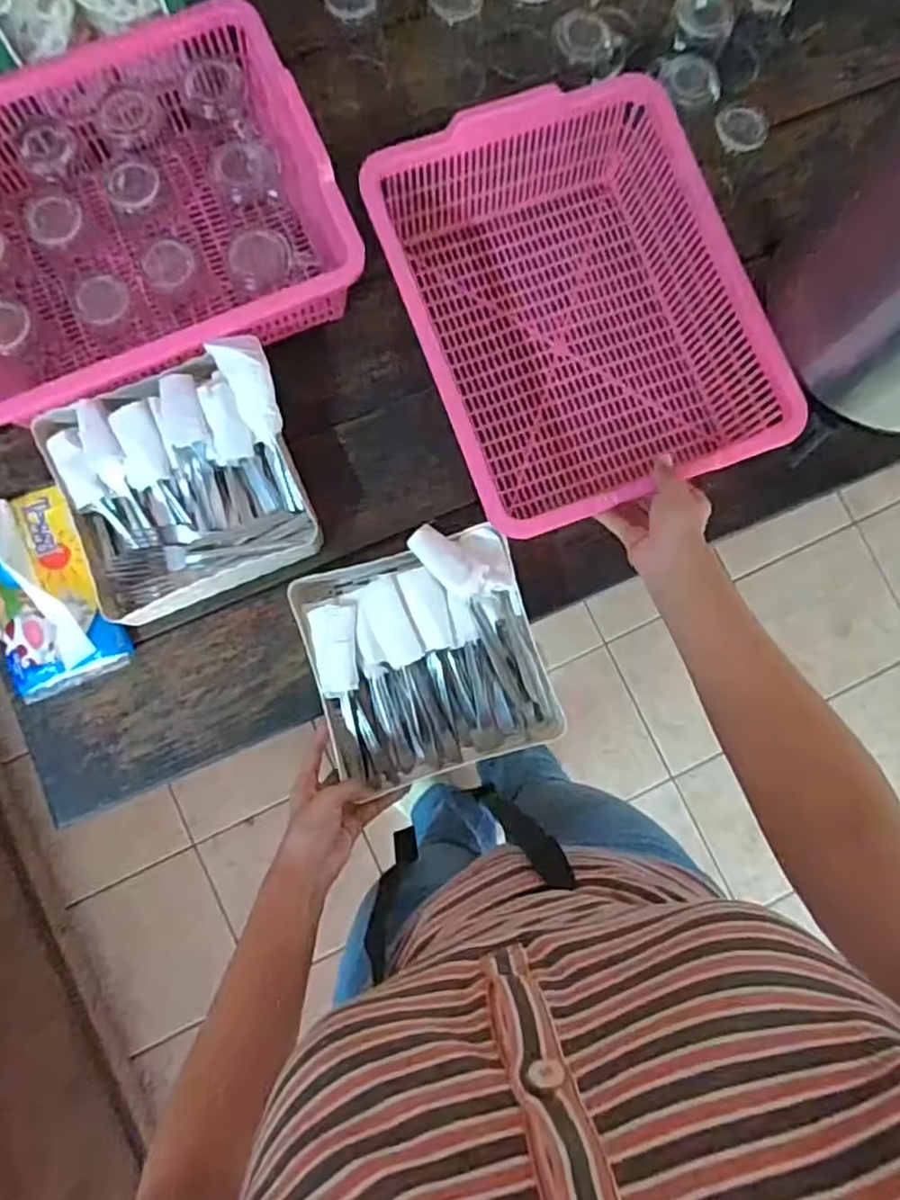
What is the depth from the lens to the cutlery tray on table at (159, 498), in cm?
67.2
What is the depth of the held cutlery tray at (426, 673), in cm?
65.5
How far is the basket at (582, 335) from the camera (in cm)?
68.3
